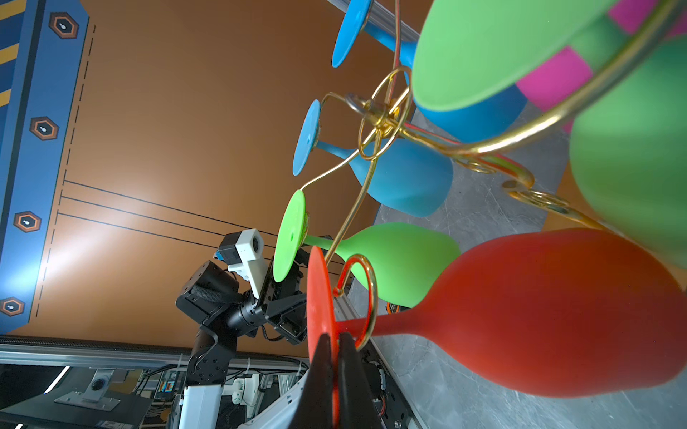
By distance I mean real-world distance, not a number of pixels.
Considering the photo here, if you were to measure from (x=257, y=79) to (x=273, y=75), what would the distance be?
4.2 cm

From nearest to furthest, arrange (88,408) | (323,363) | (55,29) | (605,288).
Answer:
(323,363) → (605,288) → (55,29) → (88,408)

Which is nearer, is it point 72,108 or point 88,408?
point 72,108

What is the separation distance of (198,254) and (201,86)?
403 mm

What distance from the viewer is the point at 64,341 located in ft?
1.96

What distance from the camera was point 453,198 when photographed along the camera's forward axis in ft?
1.60

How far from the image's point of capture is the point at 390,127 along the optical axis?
0.15 metres

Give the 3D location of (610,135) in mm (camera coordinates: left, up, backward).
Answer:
(-99, 24, -86)

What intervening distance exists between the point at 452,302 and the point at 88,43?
0.77m

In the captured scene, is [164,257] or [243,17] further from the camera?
[164,257]

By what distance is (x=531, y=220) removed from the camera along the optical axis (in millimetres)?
351

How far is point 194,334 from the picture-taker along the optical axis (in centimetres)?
70.1

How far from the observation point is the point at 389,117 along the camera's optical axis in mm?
153

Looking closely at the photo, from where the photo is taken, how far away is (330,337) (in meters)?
0.09

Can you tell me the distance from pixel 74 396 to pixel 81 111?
2.032 feet

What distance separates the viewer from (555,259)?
11.4cm

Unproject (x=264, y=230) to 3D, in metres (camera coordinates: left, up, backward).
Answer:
(0.207, -0.063, -0.699)
